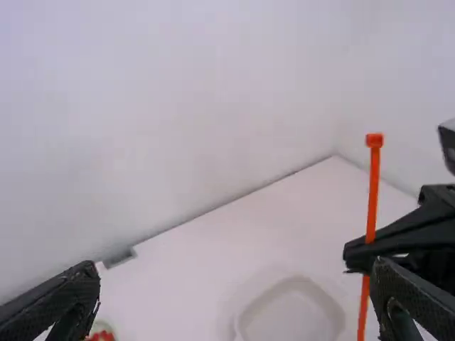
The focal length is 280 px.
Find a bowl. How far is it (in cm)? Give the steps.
Position in the image: (288, 312)
Opposite edges: (245, 308), (340, 308)
Size in pixels = 340 - 245 = 95 px
Physical size ≈ 17.3 cm
Distance = focal length * physical size / size in pixels = 280 * 17.3 / 95 = 51.0 cm
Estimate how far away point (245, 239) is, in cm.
66.0
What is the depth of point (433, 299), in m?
0.065
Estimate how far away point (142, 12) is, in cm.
42.4
